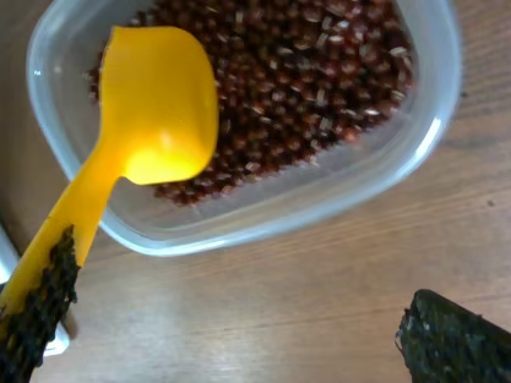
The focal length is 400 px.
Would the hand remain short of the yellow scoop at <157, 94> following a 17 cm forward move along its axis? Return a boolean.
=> false
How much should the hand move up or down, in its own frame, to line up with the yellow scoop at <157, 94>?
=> up 3.1 cm
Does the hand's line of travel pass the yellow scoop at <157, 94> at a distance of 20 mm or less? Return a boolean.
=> false
